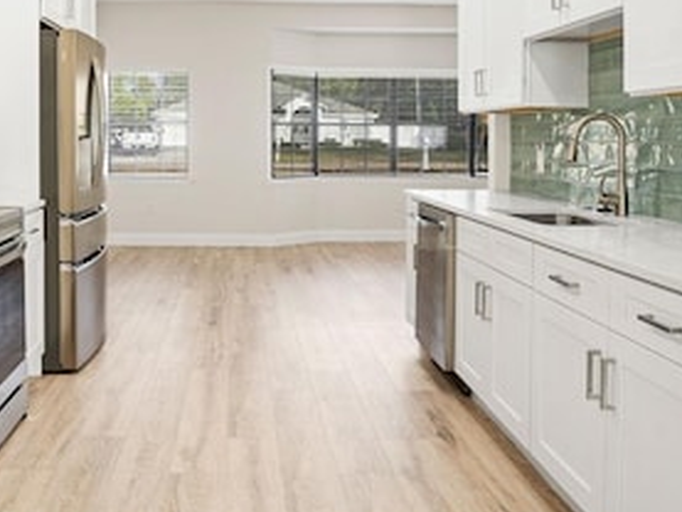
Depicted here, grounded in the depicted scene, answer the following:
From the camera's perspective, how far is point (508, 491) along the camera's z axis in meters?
2.89

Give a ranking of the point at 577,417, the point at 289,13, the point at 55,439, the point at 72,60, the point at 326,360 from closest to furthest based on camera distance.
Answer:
the point at 577,417, the point at 55,439, the point at 72,60, the point at 326,360, the point at 289,13

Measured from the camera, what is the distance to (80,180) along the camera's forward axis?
3791mm

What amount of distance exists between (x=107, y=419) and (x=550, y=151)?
8.61 ft

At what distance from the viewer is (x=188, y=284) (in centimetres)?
623

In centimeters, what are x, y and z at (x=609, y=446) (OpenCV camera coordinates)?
(71, 51, 233)

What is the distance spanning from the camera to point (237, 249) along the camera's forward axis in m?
8.04

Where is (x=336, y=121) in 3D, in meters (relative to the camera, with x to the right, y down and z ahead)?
(-0.08, -1.56, 8.76)

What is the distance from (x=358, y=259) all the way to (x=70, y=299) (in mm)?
4190

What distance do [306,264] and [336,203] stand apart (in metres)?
1.63

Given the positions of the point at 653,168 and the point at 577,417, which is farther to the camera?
the point at 653,168

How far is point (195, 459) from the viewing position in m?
2.97

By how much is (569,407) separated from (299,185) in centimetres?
619

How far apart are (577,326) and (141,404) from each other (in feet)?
6.40

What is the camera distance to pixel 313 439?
323cm

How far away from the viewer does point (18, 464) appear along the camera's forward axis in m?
2.82

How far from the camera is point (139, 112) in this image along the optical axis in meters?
7.99

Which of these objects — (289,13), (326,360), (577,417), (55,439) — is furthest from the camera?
(289,13)

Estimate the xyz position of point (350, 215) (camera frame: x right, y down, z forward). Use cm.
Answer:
(8, -48, 886)

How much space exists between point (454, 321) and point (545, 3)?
1504 mm

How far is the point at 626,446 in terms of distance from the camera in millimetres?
2240

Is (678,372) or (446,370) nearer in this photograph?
(678,372)

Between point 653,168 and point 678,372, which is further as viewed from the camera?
point 653,168
